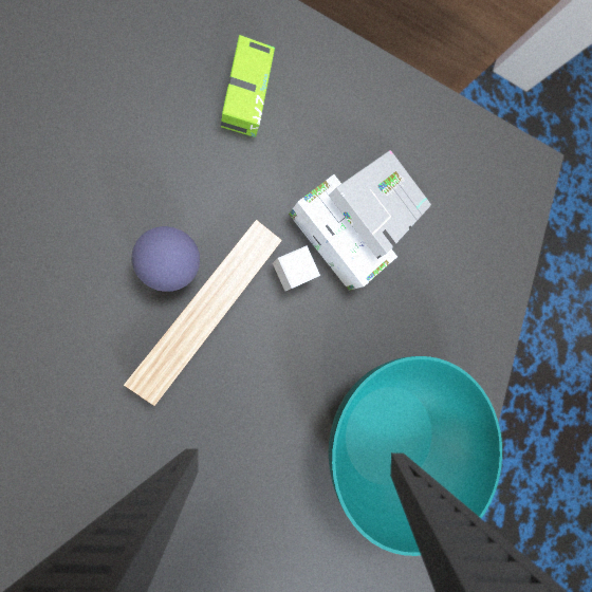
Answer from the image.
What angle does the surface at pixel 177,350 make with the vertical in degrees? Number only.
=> 90
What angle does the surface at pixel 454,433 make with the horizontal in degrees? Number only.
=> 50
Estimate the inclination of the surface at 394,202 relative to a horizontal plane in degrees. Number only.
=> 24
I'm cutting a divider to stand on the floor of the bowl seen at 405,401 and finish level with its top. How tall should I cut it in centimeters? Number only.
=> 4
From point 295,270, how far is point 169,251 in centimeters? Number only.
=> 9
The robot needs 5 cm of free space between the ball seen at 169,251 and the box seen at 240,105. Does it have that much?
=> yep
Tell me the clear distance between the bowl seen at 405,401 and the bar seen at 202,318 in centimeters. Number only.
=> 10
